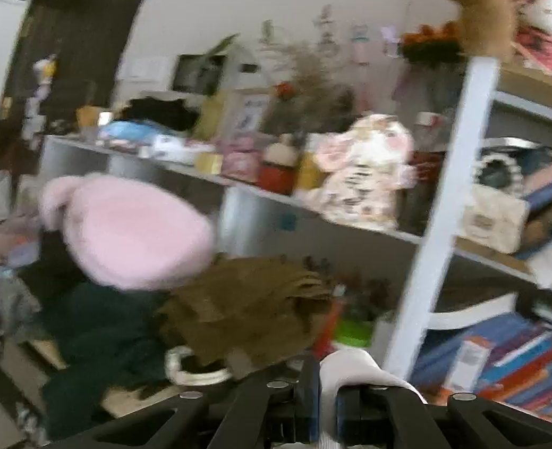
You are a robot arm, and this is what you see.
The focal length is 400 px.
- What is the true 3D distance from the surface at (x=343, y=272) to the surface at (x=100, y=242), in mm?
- 515 mm
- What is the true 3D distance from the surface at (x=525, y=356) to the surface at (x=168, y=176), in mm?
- 834 mm
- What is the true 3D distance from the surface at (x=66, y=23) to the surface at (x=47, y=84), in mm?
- 297 mm
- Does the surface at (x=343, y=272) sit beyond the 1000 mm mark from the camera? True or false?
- False
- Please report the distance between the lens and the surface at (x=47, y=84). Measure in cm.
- 150.7 cm
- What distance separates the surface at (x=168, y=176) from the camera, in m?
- 0.909 m
